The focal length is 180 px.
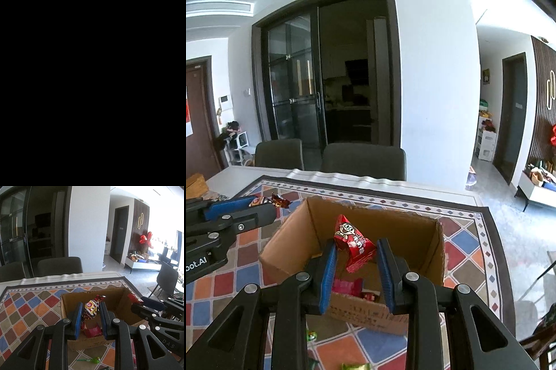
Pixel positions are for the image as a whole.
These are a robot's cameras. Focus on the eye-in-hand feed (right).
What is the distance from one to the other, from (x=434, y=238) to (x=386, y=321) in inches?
5.49

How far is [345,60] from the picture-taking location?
273.6 cm

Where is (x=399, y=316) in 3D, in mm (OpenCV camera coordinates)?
(32, 134, 142)

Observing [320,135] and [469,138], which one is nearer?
[469,138]

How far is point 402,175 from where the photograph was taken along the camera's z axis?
68.2cm

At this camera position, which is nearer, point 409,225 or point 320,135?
point 409,225

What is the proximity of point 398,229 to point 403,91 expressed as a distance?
1153 mm

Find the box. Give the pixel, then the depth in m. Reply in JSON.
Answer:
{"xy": [437, 250], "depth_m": 0.222}

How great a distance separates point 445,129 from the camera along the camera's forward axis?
1.187 metres

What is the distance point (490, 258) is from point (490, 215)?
18.2cm

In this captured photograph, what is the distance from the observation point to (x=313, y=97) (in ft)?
4.756

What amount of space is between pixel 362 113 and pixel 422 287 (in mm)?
3364

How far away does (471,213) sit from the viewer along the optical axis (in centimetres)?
48.8

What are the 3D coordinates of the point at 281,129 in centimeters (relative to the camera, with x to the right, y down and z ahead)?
(-99.9, -63.8, 173.6)

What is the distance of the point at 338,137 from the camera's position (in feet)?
11.398

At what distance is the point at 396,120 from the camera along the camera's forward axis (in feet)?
4.114

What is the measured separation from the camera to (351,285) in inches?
10.59

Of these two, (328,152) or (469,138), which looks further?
(469,138)
